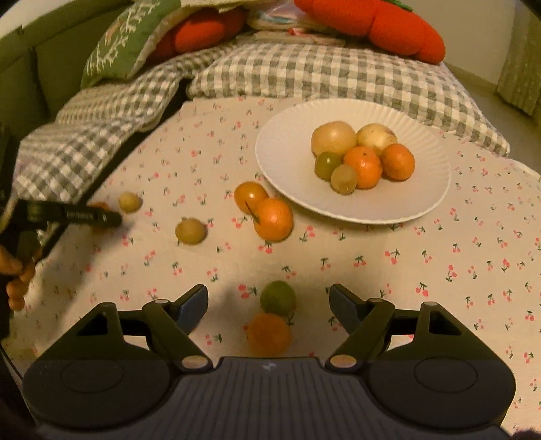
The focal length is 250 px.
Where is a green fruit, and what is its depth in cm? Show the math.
Position in the image: (277, 298)
Endpoints: (261, 293), (296, 302)
Apparent size = √((296 − 261)² + (302 − 293)²) = 36 px
Physical size ≈ 2.7 cm
Depth = focal length × physical size ÷ apparent size = 250 × 2.7 ÷ 36 = 18.8 cm
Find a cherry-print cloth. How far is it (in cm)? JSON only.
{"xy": [389, 257], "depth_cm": 20.5}
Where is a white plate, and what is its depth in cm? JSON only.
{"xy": [290, 162], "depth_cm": 25.5}
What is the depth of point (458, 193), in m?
0.243
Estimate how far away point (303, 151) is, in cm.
27.4
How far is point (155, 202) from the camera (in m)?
0.281
